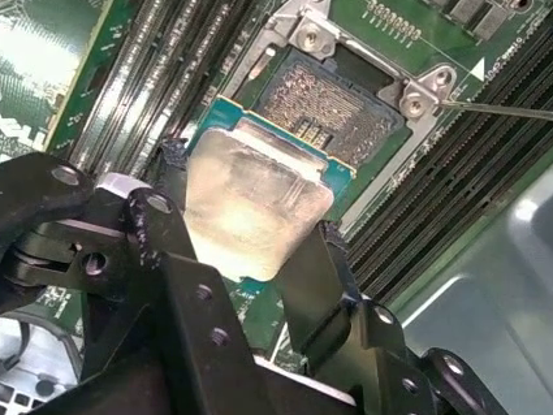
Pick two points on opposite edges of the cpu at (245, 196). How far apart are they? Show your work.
Actual span ≈ 4.1 cm
Opposite edges: (186, 164), (309, 232)
Apparent span = √((309 - 186)² + (232 - 164)²) = 141 px
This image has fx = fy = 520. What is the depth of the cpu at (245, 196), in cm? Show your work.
Depth = focal length × actual span / apparent span = 520 × 4.1 / 141 = 15.1 cm
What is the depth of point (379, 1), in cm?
17.0
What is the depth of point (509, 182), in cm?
20.3
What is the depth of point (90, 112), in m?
0.190
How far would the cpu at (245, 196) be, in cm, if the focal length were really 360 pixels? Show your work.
Depth = focal length × actual span / apparent span = 360 × 4.1 / 141 = 10.5 cm
